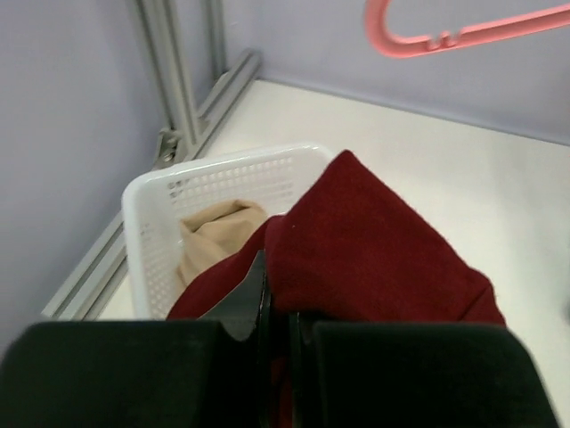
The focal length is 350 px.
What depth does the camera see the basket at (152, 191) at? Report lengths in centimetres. ~41 centimetres
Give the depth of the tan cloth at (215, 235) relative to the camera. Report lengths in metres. ~0.38 metres
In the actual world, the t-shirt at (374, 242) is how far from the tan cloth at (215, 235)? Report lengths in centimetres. ~29 centimetres
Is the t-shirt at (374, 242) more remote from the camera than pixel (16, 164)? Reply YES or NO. NO
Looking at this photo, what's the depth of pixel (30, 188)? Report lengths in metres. ~0.34 metres
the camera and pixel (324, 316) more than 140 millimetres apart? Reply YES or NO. NO
